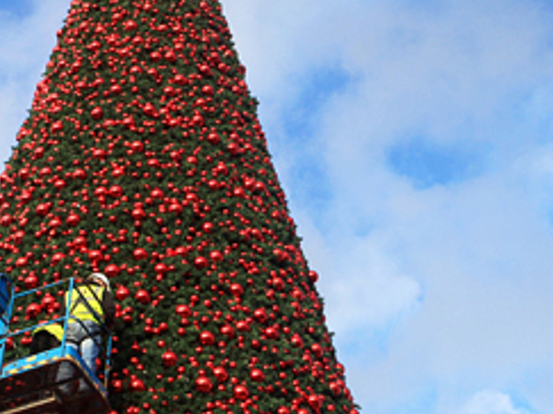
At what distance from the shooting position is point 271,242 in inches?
344

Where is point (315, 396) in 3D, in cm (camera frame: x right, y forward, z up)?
(31, 754, -153)

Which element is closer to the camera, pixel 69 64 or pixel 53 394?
pixel 53 394

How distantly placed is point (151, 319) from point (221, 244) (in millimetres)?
1032

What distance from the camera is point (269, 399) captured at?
7255 millimetres

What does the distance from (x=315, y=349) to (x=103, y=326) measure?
187 cm

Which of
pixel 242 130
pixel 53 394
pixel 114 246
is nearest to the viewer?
pixel 53 394

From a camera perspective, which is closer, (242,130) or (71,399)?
(71,399)

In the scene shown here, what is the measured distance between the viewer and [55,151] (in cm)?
915

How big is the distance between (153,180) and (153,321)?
1.64 metres

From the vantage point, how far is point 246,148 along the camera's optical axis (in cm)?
948

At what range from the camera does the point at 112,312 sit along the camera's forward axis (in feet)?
25.2

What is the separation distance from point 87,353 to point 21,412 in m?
0.67

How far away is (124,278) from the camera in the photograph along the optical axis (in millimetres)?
7938

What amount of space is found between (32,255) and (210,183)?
5.85ft

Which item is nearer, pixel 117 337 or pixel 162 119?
pixel 117 337

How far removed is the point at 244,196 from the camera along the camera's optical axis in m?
8.90

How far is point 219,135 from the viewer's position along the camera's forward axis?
369 inches

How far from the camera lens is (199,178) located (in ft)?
28.9

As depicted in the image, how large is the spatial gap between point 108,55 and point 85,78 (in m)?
0.39

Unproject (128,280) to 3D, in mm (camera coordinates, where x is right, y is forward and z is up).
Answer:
(-1268, 7925, -634)

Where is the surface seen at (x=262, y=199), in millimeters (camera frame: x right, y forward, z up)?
(-137, 9112, 76)

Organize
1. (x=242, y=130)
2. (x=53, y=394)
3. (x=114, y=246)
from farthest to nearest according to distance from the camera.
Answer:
(x=242, y=130) > (x=114, y=246) > (x=53, y=394)
